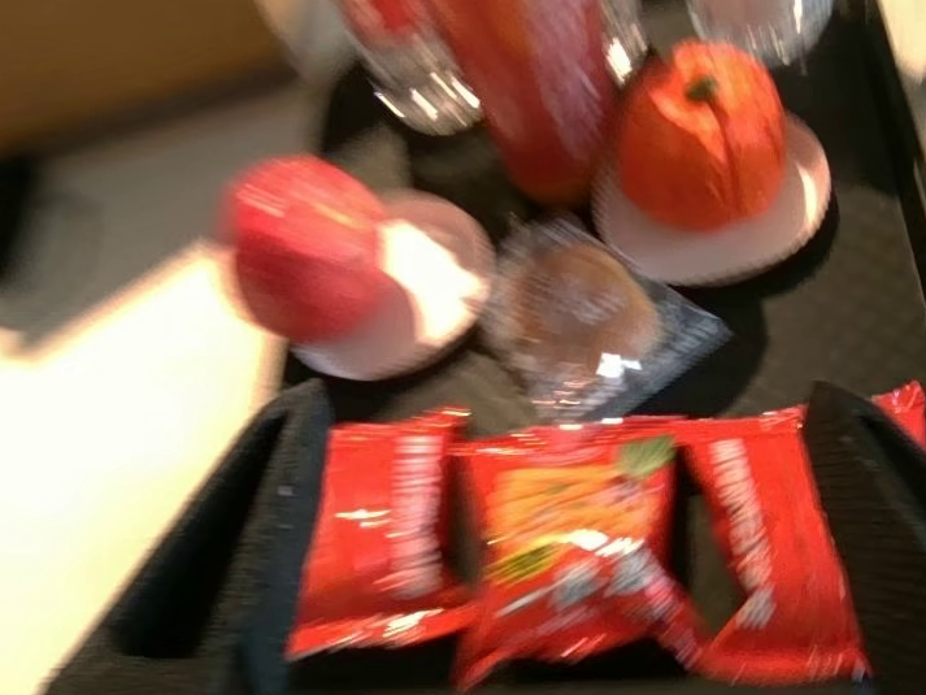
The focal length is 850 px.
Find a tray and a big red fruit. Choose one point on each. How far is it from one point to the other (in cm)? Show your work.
Tray: pixel (852, 316), depth ≈ 35.1 cm
Big red fruit: pixel (298, 212), depth ≈ 38.2 cm
Offset in the image plane ≈ 24.1 cm
Depth offset = 38.2 − 35.1 = 3.1 cm
Distance = √(offset in the image plane² + depth offset²) = √(24.1² + 3.1²) = 24.3 cm
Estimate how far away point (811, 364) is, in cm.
34.6
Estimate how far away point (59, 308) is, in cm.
54.3
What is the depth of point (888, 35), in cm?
40.3
